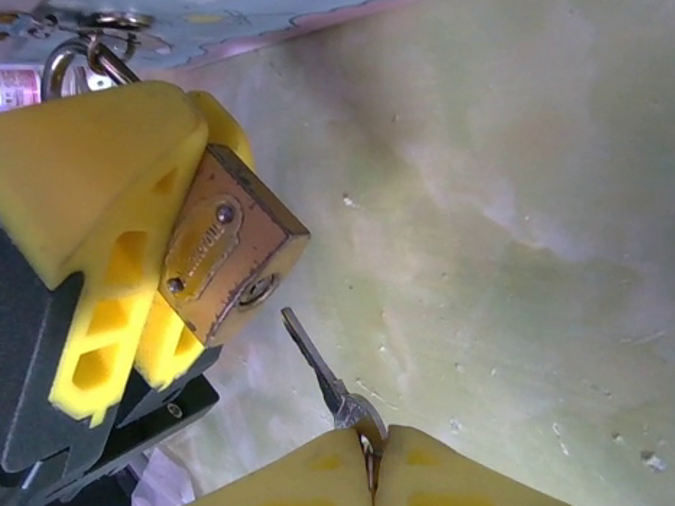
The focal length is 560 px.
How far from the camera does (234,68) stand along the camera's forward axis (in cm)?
17.4

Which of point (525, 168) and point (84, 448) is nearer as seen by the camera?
point (525, 168)

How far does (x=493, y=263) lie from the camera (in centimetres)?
10.2

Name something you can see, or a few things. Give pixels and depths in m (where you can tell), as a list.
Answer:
- key [317, 366]
- padlock [230, 252]: 0.102 m

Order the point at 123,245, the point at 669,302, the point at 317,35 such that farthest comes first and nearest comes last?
the point at 317,35 → the point at 123,245 → the point at 669,302

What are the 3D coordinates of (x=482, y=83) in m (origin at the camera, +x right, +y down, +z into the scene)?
(0.025, -0.030, 0.097)

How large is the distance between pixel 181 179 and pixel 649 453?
89 millimetres

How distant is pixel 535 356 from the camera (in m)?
0.10

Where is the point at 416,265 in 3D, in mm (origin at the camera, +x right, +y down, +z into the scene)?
(17, 3, 120)

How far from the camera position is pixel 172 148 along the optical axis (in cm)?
9.8

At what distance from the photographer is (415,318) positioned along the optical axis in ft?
0.40

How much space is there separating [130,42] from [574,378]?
11.9 centimetres

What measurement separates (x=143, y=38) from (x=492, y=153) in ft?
0.28

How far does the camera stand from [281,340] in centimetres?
18.0

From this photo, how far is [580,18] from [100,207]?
7.9cm

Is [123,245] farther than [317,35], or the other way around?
[317,35]

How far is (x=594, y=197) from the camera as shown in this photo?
0.272 ft

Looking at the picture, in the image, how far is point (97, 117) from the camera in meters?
0.10
